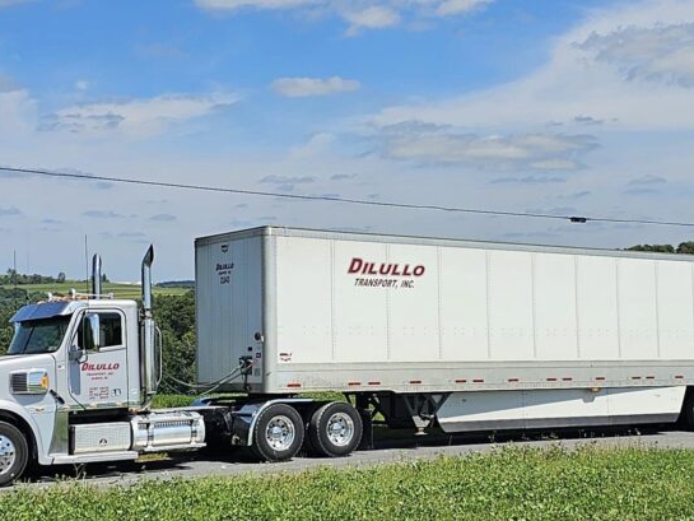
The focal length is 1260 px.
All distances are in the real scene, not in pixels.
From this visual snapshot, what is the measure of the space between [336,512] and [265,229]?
891cm

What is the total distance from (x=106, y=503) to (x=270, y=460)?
750 cm

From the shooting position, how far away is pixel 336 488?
46.1 ft

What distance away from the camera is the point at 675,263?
85.1ft

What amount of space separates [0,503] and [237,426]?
7.43 meters

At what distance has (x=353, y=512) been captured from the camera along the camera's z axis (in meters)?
11.7

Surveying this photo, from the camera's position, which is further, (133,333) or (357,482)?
(133,333)

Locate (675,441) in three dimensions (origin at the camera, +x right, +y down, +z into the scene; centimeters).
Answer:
(626, 345, 2415)

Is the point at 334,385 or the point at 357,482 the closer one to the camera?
the point at 357,482

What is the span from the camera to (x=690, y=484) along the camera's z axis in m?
14.1

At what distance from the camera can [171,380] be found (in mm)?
20943

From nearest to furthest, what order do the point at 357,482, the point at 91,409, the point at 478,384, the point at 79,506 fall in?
the point at 79,506, the point at 357,482, the point at 91,409, the point at 478,384

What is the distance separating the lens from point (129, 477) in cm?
1778

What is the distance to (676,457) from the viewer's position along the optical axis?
17.5 metres

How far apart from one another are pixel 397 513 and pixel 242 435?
8.29 metres

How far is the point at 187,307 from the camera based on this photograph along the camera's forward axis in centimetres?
2435

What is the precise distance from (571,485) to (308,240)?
794cm

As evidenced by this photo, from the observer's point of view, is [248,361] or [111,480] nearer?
[111,480]

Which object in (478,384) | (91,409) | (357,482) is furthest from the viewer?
(478,384)

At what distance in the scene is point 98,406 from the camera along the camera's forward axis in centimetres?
1820

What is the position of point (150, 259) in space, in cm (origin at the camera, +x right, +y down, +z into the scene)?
(-302, -2, 1931)

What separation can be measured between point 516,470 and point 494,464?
4.00 feet

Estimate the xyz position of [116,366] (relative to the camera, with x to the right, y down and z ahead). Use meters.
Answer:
(-3.39, 1.56, 18.43)
